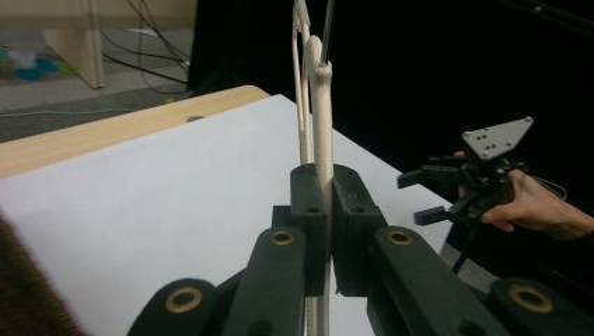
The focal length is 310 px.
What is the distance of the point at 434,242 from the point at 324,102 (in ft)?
1.725

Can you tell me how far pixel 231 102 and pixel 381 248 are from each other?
2.282 feet

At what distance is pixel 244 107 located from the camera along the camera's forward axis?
27.24 inches

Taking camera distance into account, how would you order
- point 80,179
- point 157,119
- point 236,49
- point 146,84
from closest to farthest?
point 80,179 < point 157,119 < point 236,49 < point 146,84

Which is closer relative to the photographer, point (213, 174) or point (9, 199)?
point (9, 199)

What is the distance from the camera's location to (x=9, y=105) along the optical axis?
1398mm

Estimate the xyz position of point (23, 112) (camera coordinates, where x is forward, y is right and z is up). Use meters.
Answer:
(1.388, -1.262, 0.255)

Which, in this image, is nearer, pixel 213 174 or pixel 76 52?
pixel 213 174

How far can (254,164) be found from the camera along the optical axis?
0.551 meters

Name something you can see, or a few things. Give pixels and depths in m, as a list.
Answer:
- cream bar [320,105]: 0.097 m

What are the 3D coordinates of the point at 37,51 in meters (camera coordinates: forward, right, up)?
(1.678, -1.447, 0.652)

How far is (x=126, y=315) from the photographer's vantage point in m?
0.308

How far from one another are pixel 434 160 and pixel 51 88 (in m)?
1.899

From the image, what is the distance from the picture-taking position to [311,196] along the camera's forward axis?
0.289 ft

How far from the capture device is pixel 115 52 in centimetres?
192.2

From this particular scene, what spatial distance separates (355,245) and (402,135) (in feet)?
3.680

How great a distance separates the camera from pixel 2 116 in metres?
1.335

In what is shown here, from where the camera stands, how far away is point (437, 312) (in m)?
0.051
